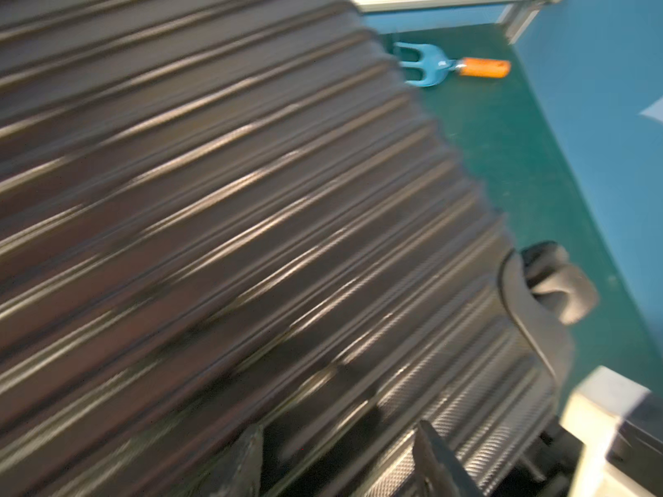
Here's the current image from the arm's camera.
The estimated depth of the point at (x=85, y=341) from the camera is 3.6 in.
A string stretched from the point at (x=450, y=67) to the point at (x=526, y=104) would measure 5.4 in.
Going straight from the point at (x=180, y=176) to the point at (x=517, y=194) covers 17.0 in.
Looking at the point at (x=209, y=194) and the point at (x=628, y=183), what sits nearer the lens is the point at (x=209, y=194).
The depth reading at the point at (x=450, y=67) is 16.2 in.
